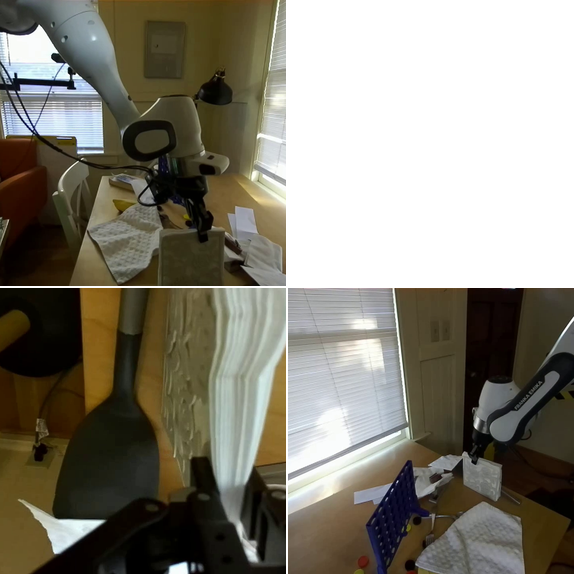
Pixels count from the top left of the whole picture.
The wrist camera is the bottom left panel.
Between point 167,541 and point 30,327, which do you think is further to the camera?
point 30,327

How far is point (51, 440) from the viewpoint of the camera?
1317mm

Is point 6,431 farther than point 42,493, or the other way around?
point 6,431

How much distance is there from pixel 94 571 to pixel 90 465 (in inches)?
9.36

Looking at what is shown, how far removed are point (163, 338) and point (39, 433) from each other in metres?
1.034

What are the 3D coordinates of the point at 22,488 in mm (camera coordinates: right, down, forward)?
(-359, 172, 1104)

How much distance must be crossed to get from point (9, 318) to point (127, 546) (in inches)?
39.88

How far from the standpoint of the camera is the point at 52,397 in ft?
4.196

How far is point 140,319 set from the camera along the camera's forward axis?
0.278m

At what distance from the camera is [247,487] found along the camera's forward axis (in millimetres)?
139

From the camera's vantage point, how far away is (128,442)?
12.88 inches

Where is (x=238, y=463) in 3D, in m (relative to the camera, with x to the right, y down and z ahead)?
(0.035, 0.012, 0.134)

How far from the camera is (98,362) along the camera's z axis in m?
0.311

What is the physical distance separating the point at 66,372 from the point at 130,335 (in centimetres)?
98.0

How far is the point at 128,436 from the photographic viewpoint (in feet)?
1.073

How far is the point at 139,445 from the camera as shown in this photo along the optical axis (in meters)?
0.328

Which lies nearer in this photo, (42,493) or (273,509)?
(273,509)
